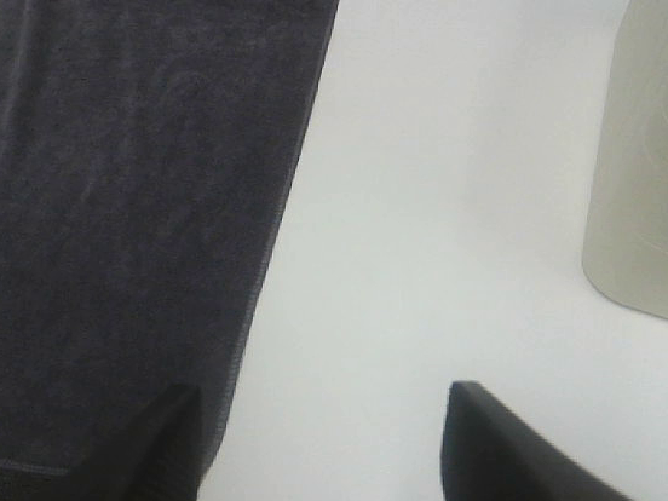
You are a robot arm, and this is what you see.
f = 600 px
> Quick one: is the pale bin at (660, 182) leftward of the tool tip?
No.
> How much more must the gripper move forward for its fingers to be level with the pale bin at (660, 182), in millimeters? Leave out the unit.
198
